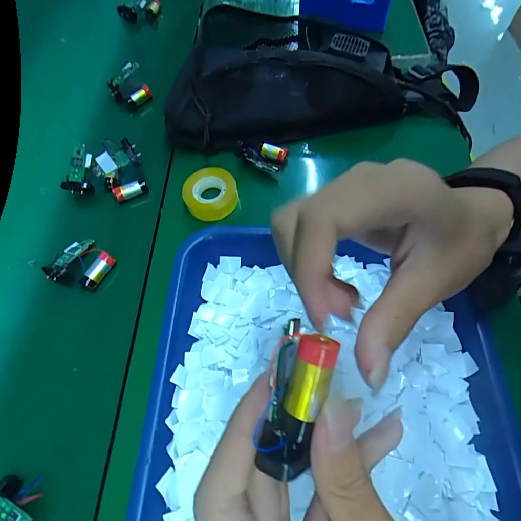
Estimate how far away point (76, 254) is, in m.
0.30
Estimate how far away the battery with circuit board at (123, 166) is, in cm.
35.4
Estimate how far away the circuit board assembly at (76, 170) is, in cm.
35.6
